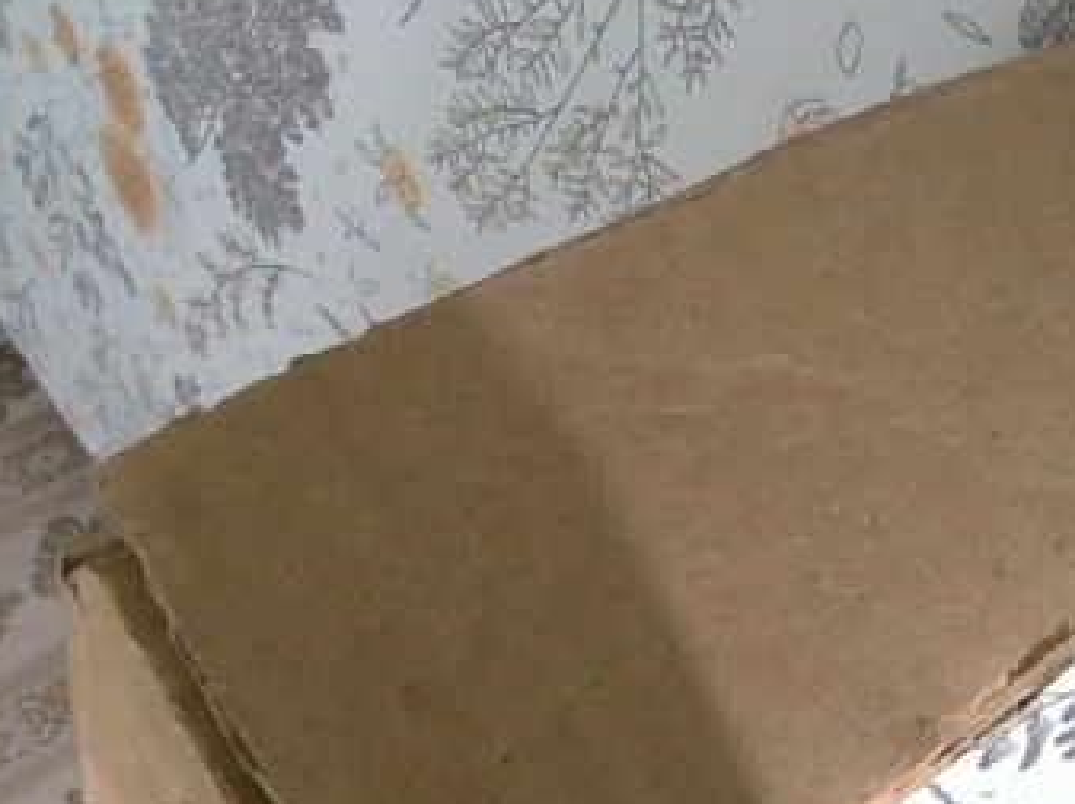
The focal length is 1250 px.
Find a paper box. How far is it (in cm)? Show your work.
Location: (598, 582)
Endpoints: (523, 267), (939, 763)
Size in the image = sqrt((939 - 523)^2 + (763 - 267)^2) = 647 px
Physical size ≈ 5.1 cm
Depth = focal length * physical size / size in the image = 1250 * 5.1 / 647 = 9.9 cm
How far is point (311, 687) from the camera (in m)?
0.085
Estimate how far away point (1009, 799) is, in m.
0.259
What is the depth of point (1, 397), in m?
0.791
